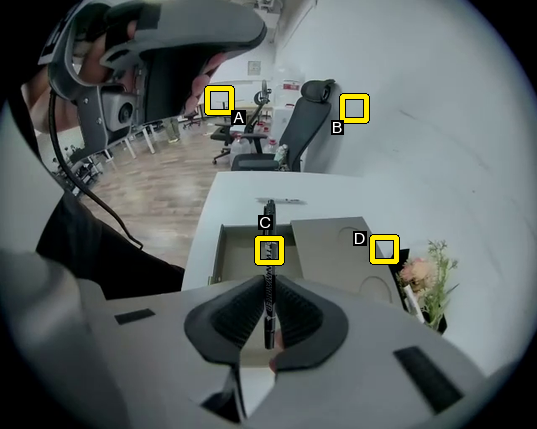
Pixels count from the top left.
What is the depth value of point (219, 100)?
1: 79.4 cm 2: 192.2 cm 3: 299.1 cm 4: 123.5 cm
3
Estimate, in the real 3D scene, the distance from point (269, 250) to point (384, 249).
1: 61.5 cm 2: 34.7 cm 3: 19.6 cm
2
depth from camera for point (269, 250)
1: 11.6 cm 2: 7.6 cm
1
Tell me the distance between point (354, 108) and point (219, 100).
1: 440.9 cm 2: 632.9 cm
1
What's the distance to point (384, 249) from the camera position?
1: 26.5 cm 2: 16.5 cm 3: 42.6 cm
1
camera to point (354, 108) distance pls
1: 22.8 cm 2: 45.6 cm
2
